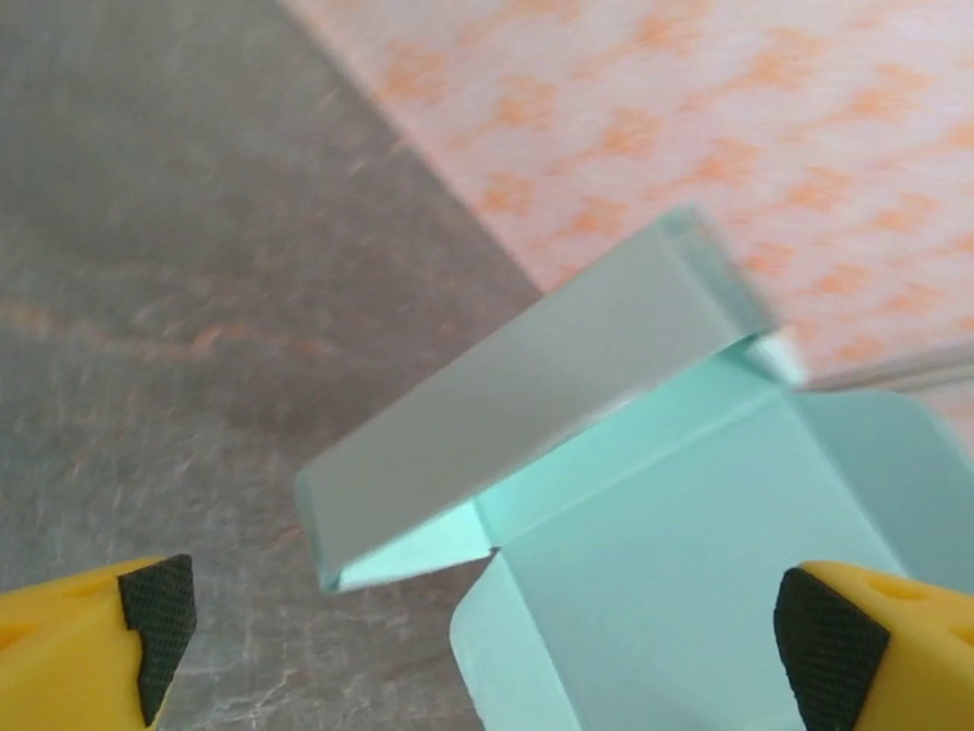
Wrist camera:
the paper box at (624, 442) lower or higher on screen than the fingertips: higher
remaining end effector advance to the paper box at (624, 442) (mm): 137
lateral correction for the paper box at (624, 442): right
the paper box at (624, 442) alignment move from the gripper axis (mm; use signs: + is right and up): (56, -61)
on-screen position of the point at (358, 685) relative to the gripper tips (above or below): below
